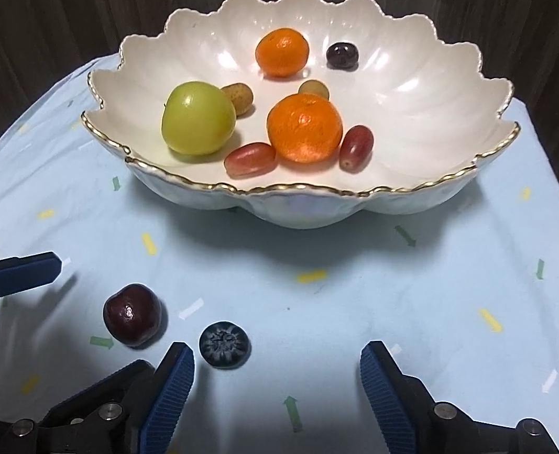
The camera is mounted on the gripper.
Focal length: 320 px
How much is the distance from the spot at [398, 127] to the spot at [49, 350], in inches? The distance is about 10.7 inches.
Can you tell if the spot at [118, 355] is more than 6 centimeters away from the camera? Yes
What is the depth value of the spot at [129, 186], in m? About 0.204 meters from the camera.
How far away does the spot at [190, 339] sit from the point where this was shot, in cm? It's 14.1 centimeters away.
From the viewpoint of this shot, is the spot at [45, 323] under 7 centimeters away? No
